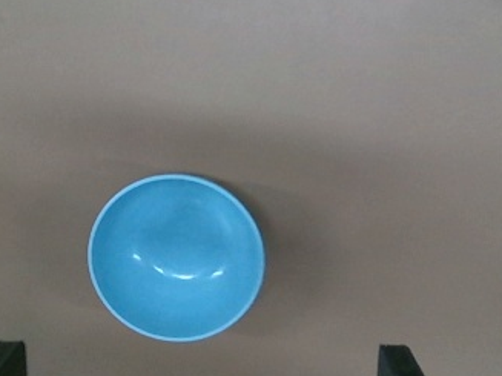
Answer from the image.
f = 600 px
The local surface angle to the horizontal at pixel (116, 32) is 0°.
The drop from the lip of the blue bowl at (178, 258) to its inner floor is 42 millimeters.
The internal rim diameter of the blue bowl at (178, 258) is 122 millimeters.
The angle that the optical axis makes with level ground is 74°.
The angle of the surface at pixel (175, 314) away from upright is 30°.
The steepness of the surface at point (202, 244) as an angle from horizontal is 6°.
